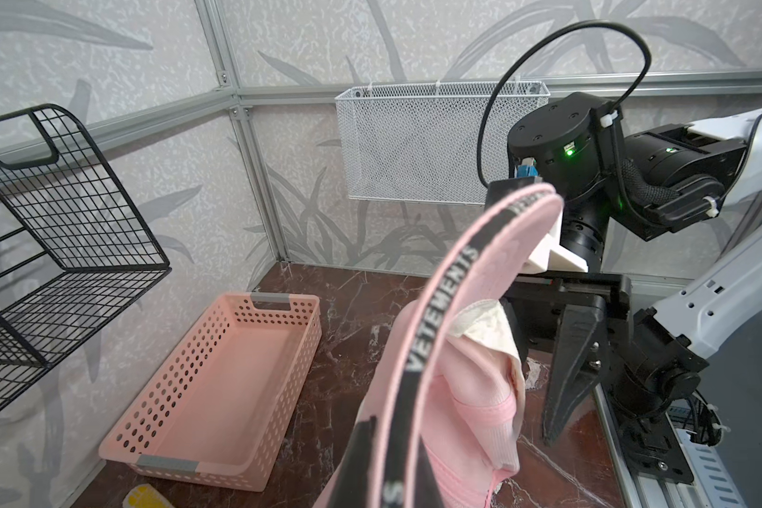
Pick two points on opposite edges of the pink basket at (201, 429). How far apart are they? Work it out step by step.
Real size ≈ 30.8 cm
Edges: (178, 480), (246, 293)
Size in the image = √((246 − 178)² + (480 − 293)²) = 199 px
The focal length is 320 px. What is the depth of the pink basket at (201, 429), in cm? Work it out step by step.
Distance = focal length × real size ÷ size in the image = 320 × 30.8 ÷ 199 = 49.5 cm
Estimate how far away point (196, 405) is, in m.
0.53
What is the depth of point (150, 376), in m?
0.56
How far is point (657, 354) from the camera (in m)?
0.39
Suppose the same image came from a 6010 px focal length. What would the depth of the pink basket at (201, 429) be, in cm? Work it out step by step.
Distance = focal length × real size ÷ size in the image = 6010 × 30.8 ÷ 199 = 930.2 cm
